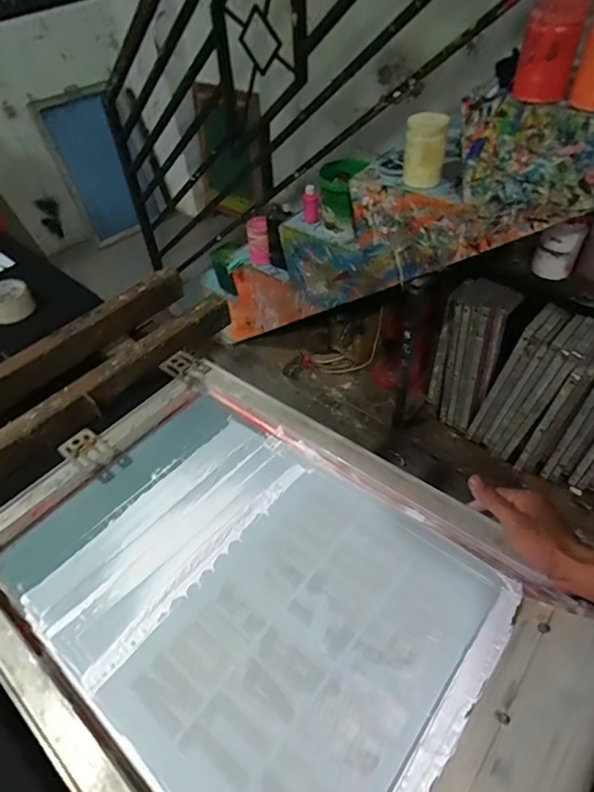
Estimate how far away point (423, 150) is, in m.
1.057
